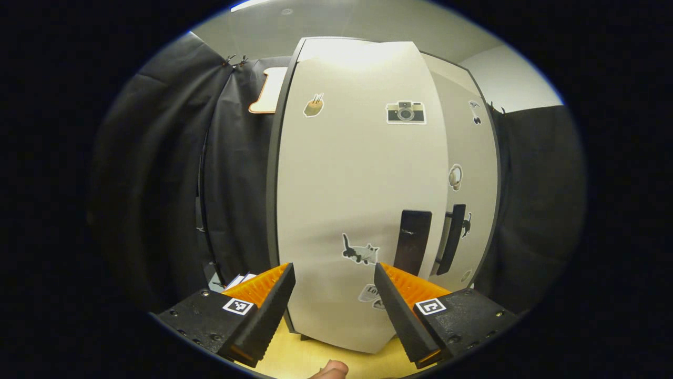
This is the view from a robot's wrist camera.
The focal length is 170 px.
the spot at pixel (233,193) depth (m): 0.596
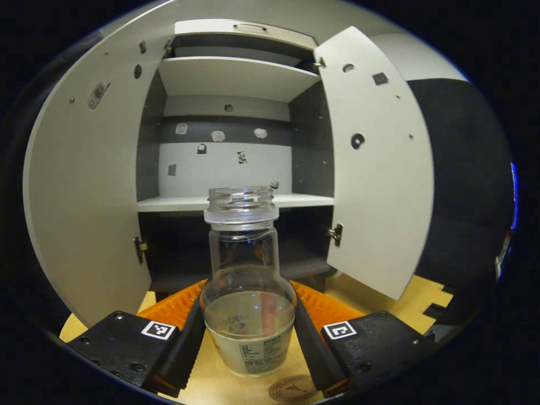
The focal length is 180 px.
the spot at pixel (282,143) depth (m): 0.646
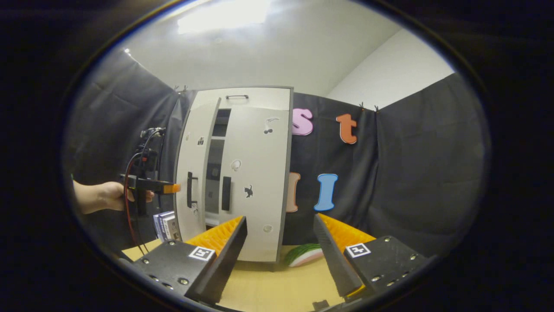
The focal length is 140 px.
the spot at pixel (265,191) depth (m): 0.521
